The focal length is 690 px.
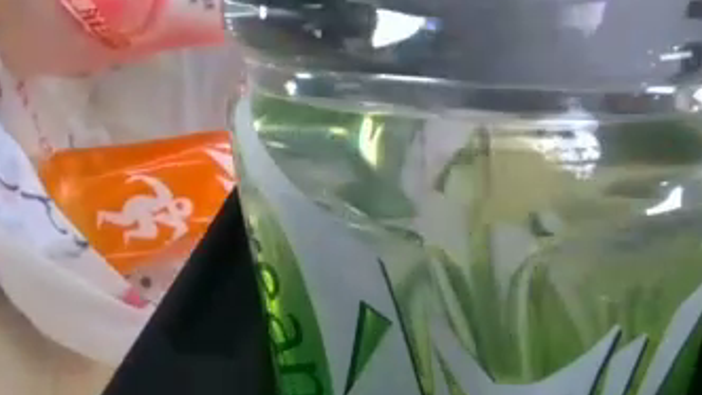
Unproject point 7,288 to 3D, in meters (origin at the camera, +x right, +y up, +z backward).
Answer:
(-0.129, -0.034, -0.281)

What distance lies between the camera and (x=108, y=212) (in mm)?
315

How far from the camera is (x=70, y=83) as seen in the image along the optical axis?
37.8 centimetres

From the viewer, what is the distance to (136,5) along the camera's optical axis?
351 mm

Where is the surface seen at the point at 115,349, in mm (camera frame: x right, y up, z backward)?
(-103, -67, -325)

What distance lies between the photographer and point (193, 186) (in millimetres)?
322

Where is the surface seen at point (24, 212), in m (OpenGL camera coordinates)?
(-0.118, -0.005, -0.269)

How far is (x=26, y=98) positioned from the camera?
0.36 metres

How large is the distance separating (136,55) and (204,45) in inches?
1.37

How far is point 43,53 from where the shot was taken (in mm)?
356

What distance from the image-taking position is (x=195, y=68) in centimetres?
38.7

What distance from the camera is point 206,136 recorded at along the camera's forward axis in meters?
0.34

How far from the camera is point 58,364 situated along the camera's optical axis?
0.34 metres
